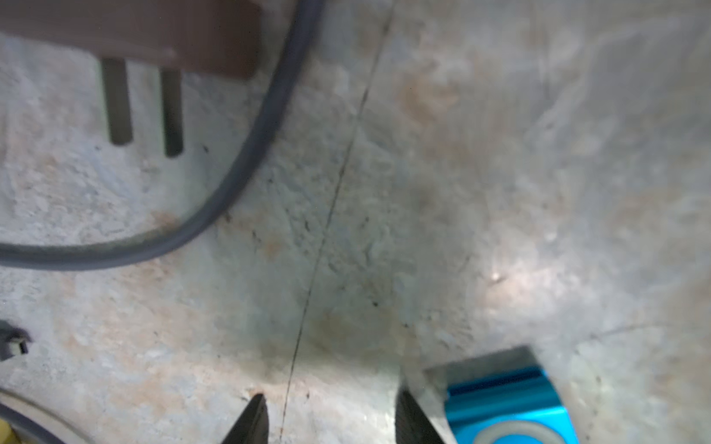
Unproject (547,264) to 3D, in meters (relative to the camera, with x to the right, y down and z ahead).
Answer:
(0.046, 0.010, 0.074)

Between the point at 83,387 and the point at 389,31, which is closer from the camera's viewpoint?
the point at 389,31

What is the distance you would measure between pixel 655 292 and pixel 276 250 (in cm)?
9.3

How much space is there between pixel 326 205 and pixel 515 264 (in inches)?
1.93

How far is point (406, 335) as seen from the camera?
0.283 feet

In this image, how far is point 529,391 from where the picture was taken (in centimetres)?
8.0

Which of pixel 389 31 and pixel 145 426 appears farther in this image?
pixel 145 426

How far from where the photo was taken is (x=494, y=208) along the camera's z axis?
0.07 metres

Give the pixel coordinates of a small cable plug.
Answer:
(15,344)

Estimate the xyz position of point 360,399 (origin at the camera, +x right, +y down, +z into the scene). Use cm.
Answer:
(0.1, 5.7, 9.7)

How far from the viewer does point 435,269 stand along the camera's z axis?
78mm

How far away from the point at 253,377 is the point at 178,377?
0.03 meters

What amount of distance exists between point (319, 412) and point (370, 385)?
0.03 m

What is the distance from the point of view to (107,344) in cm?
10.8

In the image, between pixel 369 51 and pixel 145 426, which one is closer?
pixel 369 51

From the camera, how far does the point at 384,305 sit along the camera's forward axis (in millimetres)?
84

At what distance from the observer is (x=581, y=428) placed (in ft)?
0.29

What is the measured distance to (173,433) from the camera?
0.395 ft
